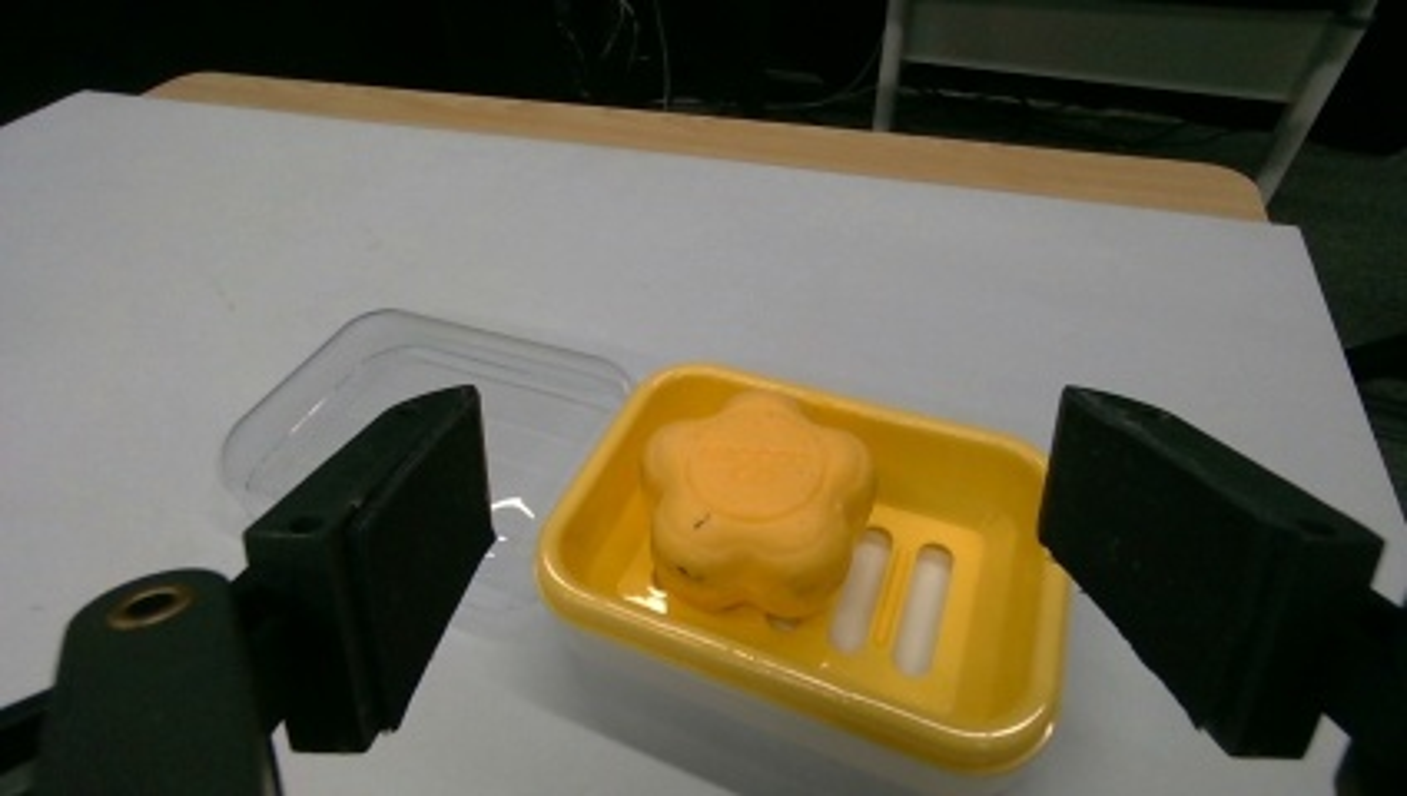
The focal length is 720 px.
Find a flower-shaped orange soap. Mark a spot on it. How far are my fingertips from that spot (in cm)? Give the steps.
Where the fingertips would meet: pixel (759, 439), depth ≈ 11.2 cm
Flower-shaped orange soap: pixel (758, 499), depth ≈ 18.1 cm
Forward = object depth - fingertip depth = 18.1 - 11.2 = 6.9 cm
Right of the fingertips ≈ 0.5 cm
Down from the fingertips ≈ 1.9 cm
Total distance = √(forward² + right² + down²) = √(6.9² + 0.5² + 1.9²) = 7.2 cm
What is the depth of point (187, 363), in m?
0.31
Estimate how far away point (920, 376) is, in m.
0.27
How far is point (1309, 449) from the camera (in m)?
0.24
